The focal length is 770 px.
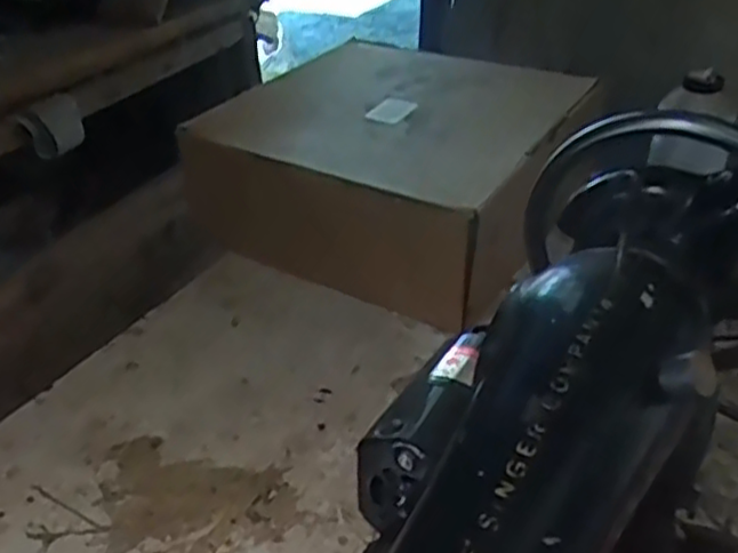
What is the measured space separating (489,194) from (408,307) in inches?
4.10

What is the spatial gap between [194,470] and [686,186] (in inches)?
11.99

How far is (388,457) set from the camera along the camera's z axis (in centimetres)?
34.1

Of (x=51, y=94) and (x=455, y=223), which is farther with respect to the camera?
(x=51, y=94)

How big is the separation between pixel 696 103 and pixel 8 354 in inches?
22.05

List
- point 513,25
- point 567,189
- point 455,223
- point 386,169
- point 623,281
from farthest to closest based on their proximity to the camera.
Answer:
point 513,25
point 386,169
point 455,223
point 567,189
point 623,281

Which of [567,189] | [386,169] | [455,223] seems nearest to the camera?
[567,189]

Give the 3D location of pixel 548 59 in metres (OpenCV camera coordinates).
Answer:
(0.179, -0.215, 0.767)

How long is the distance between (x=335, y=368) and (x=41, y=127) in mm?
278

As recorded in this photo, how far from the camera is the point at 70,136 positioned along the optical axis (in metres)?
0.587

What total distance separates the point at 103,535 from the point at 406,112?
0.378 meters

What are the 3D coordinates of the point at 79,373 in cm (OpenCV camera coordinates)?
(-19.5, 6.5, 51.8)

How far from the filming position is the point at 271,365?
1.692 feet

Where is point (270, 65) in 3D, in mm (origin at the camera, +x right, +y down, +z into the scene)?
(-155, -331, 1209)

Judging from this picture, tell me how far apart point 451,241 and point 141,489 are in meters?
0.237

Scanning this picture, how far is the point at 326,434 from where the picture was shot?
46.9 cm

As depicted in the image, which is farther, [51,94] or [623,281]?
[51,94]

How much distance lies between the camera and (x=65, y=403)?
0.494 m

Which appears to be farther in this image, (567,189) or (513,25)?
(513,25)

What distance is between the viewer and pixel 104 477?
0.444m

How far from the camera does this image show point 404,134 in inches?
23.43

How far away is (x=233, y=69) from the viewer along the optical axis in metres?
0.792

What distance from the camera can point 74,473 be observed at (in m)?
0.447
